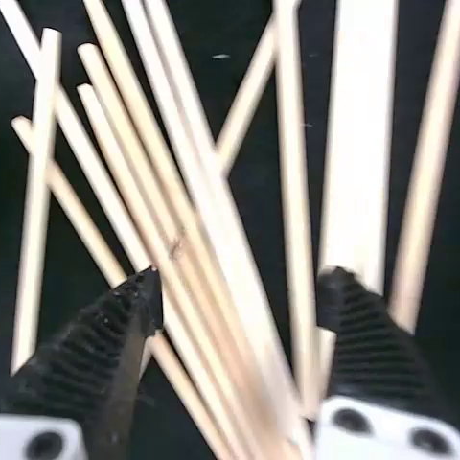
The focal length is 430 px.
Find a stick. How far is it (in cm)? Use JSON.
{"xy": [426, 174], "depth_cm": 15.4}
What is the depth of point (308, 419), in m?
0.163
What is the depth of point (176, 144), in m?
0.152
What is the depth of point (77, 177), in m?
0.155
